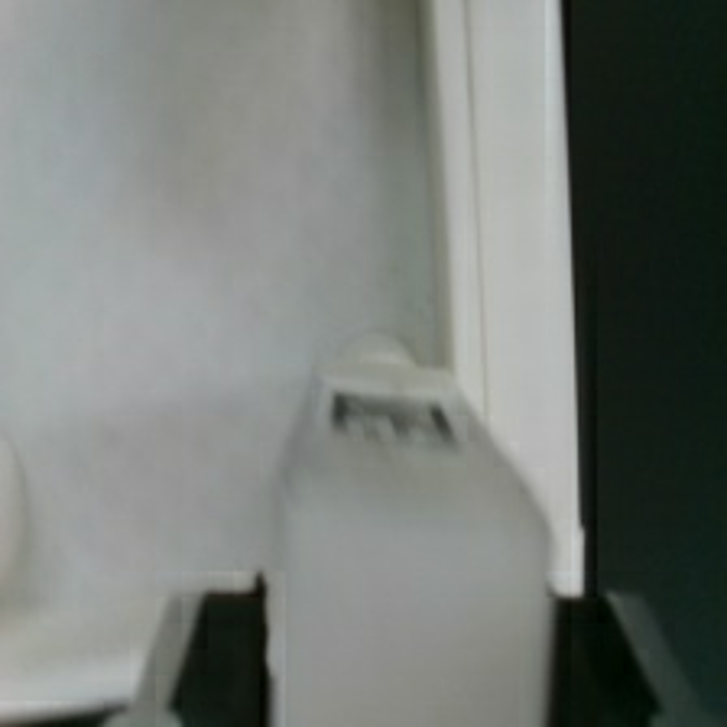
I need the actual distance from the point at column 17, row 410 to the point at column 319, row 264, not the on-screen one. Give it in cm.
The point at column 17, row 410 and the point at column 319, row 264 sit about 9 cm from each other.
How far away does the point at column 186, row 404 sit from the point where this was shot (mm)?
Looking through the camera, the point at column 186, row 404 is about 141 mm away.
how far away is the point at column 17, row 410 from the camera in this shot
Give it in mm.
In this image, the depth of the point at column 17, row 410 is roughly 140 mm.
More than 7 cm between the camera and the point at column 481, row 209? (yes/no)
yes
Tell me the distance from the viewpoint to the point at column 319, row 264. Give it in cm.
Along the camera's viewing axis, the point at column 319, row 264 is 14 cm out.
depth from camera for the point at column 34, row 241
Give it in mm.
The point at column 34, row 241 lies at roughly 137 mm from the camera.
